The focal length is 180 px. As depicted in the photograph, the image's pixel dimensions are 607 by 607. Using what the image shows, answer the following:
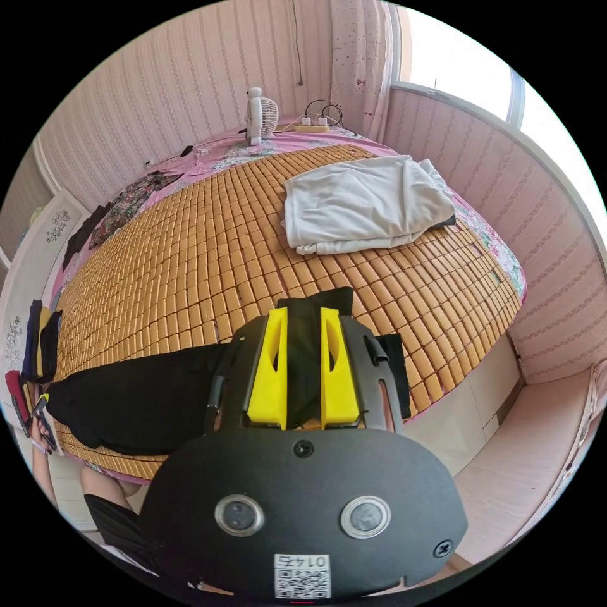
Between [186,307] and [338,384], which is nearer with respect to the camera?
[338,384]

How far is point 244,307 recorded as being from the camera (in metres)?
0.265

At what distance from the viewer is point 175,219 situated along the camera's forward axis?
40.3cm

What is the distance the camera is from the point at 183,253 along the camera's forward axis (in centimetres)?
33.3

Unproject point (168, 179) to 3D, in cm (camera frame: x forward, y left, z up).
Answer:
(57.5, 67.4, 63.5)

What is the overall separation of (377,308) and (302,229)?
17.4 cm

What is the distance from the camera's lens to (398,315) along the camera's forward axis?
24.2cm

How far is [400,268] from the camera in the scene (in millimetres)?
278

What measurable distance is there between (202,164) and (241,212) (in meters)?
0.623

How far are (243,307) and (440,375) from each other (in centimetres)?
31.6

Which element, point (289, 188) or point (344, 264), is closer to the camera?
point (344, 264)

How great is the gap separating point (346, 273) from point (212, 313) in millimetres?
228

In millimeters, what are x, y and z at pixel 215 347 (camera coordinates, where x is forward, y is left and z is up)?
(239, 132, -59)

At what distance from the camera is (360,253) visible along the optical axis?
0.292 m

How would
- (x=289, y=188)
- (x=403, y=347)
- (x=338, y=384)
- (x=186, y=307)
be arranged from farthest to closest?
1. (x=289, y=188)
2. (x=186, y=307)
3. (x=403, y=347)
4. (x=338, y=384)

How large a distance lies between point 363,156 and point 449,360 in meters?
0.710

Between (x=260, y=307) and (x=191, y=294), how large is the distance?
14.0cm

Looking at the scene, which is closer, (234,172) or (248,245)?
(248,245)

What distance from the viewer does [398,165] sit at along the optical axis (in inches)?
11.80

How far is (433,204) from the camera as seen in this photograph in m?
0.234

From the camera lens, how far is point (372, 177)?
304mm

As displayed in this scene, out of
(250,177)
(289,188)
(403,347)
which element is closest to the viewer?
(403,347)

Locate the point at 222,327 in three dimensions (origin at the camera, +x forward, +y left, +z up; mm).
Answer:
(253, 125, -31)
